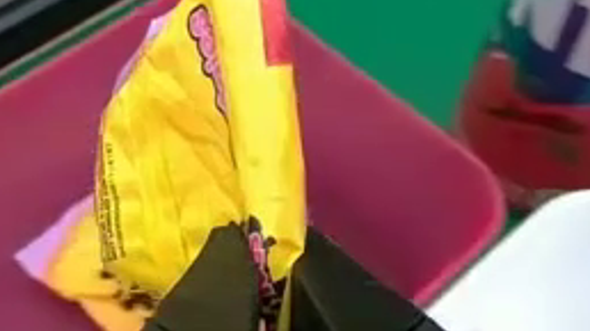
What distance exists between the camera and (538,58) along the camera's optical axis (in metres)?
0.23

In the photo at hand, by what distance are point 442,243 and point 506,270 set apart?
0.04 metres

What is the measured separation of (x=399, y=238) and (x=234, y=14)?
153 mm

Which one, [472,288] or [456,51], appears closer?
[472,288]

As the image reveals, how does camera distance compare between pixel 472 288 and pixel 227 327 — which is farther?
pixel 472 288

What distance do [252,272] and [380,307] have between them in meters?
0.02

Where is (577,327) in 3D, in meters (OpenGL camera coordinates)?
(0.074, -0.043, -0.217)

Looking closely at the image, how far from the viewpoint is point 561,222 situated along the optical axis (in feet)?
0.62

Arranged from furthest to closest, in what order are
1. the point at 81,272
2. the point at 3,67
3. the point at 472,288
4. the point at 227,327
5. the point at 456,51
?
the point at 456,51, the point at 3,67, the point at 81,272, the point at 472,288, the point at 227,327

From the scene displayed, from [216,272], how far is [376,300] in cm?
1.8

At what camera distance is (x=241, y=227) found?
10.3 cm

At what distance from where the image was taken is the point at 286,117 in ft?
0.32

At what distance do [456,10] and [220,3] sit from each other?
0.868 ft

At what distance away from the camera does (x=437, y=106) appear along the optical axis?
0.32 metres

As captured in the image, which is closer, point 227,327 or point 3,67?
point 227,327

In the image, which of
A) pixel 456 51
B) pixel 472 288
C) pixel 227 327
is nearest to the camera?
pixel 227 327

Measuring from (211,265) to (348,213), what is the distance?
170mm

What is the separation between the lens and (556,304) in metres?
0.21

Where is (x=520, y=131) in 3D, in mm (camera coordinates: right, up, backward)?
(70, 11, -253)

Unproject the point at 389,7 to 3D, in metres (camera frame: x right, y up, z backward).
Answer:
(0.042, 0.072, -0.347)

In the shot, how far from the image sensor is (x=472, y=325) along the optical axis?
18.4 cm

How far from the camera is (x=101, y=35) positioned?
22.8 centimetres

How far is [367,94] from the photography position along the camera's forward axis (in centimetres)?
22.7
